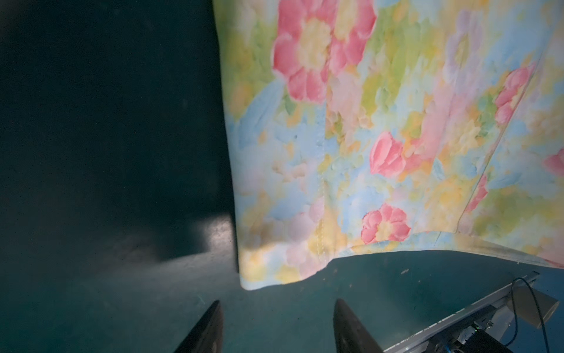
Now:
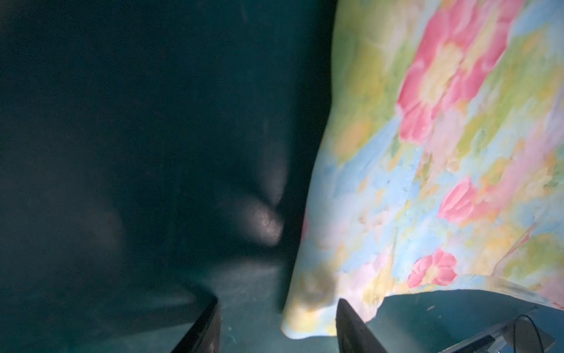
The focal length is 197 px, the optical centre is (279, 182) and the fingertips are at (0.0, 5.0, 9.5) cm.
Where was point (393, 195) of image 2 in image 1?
[306, 149]
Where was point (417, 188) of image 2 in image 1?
[335, 143]
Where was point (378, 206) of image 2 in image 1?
[293, 158]
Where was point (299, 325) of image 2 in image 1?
[250, 274]
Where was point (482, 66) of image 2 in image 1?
[358, 34]
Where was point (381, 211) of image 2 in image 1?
[299, 163]
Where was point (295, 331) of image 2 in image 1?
[249, 281]
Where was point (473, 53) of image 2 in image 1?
[344, 25]
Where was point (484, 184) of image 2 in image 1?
[407, 138]
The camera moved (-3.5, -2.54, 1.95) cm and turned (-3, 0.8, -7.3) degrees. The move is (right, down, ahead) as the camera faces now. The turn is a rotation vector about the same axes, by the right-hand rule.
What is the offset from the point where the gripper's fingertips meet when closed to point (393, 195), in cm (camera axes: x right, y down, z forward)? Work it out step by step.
Match in image 1: (306, 149)
Lens distortion: small
Without the rotation = (306, 149) rotated by (3, -0.8, 7.3) degrees = (308, 142)
Parallax in x = 308 − 393 = -85 px
Pixels from centre = 308 − 279 = 29 px
Depth = (focal length × move right − pixels from centre × move ahead) / parallax = (197 × (-3.5) − 29 × 1.95) / (-85) = (-689.5 − 56.55) / (-85) = -746.05 / (-85) = 8.8 cm
Right of the camera = (x − centre x) × depth / focal length = (393 − 279) × 8.8 / 197 = 5.1 cm
Down from the camera = (y − centre y) × depth / focal length = (195 − 182) × 8.8 / 197 = 0.6 cm
From the fingertips = (right, down, depth) − fingertips = (5.1, 0.6, 8.8) − (0.0, 5.0, 9.5) = (5.1, -4.4, -0.7) cm
Is that point where the fingertips would close? no
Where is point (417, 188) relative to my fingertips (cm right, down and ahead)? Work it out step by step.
Match in image 1: (335, 143)
Lens distortion: small
Without the rotation = (335, 143) rotated by (3, -0.8, 7.3) degrees = (338, 140)
Parallax in x = 338 − 417 = -79 px
Pixels from centre = 338 − 279 = 59 px
Depth = (focal length × move right − pixels from centre × move ahead) / parallax = (197 × (-3.5) − 59 × 1.95) / (-79) = (-689.5 − 115.05) / (-79) = -804.55 / (-79) = 10.2 cm
Right of the camera = (x − centre x) × depth / focal length = (417 − 279) × 10.2 / 197 = 7.1 cm
Down from the camera = (y − centre y) × depth / focal length = (188 − 182) × 10.2 / 197 = 0.3 cm
From the fingertips = (right, down, depth) − fingertips = (7.1, 0.3, 10.2) − (0.0, 5.0, 9.5) = (7.1, -4.7, 0.7) cm
Is that point where the fingertips would close? no
